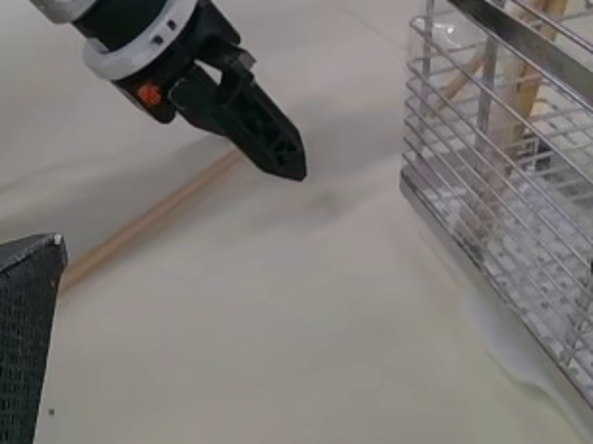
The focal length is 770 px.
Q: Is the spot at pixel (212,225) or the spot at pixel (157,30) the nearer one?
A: the spot at pixel (157,30)
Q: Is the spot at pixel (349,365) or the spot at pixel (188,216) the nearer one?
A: the spot at pixel (349,365)
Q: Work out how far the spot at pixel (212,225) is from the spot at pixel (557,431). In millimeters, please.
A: 189 millimetres
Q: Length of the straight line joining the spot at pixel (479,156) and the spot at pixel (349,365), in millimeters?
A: 105 millimetres
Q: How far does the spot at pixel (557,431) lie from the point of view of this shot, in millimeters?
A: 306 millimetres
